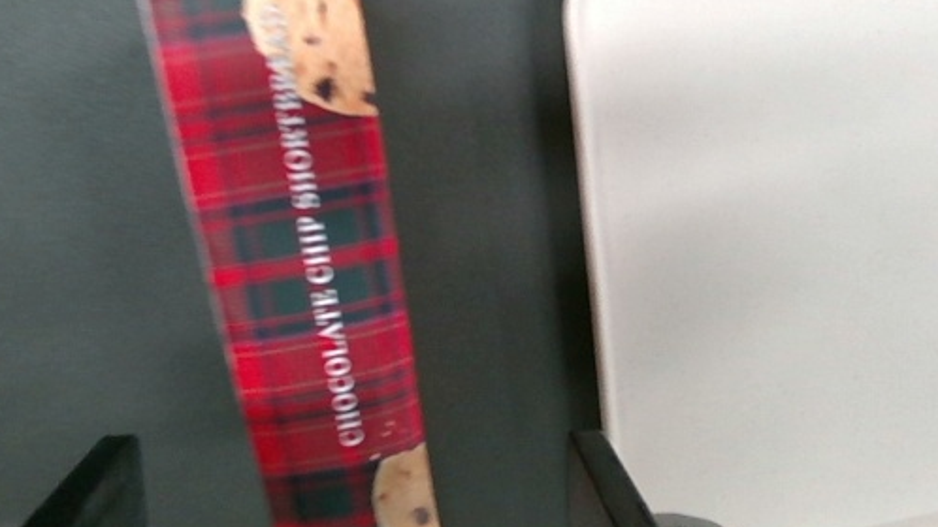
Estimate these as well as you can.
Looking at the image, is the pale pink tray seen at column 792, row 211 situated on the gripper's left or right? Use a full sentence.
From the hand's current position, the pale pink tray seen at column 792, row 211 is to the right.
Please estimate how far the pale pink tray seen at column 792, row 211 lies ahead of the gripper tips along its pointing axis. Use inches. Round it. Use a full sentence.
Counting only the direction the gripper points, the pale pink tray seen at column 792, row 211 is ahead of the jaw tips by 4 in.
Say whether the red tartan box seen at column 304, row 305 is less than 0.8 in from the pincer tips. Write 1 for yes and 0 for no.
0
